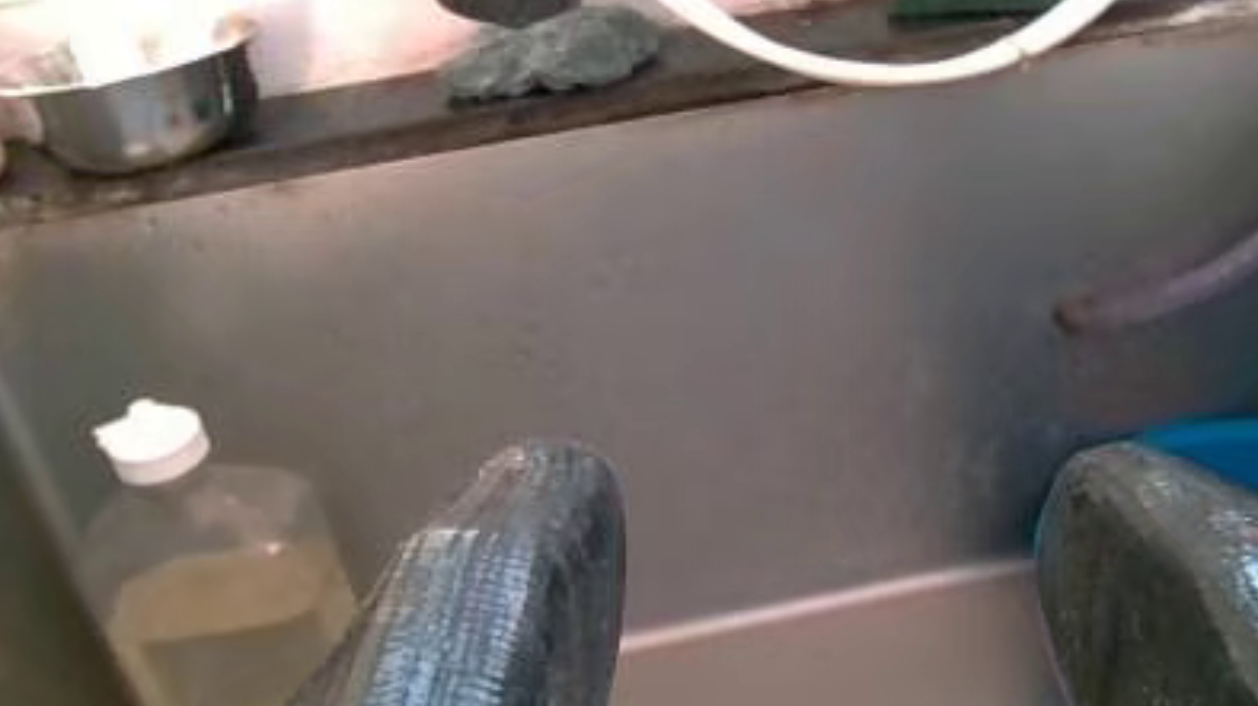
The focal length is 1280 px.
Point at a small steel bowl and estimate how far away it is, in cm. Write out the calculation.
Position in the image: (142, 119)
Endpoints: (22, 120), (252, 86)
Apparent span = sqrt((252 - 22)^2 + (120 - 86)^2) = 232 px
Actual span: about 7.1 cm
Distance from the camera = focal length * actual span / apparent span = 1280 * 7.1 / 232 = 39.2 cm
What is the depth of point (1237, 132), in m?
0.457
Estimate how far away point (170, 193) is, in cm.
40.6
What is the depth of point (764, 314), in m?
0.461
